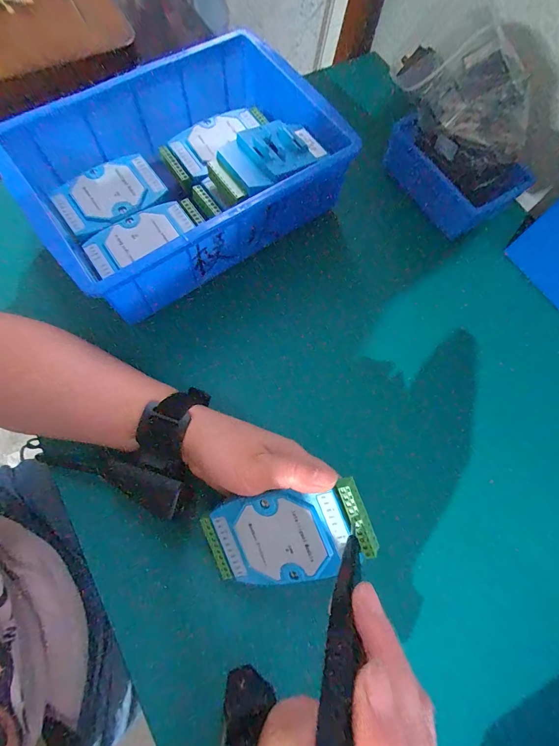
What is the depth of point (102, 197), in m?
0.320
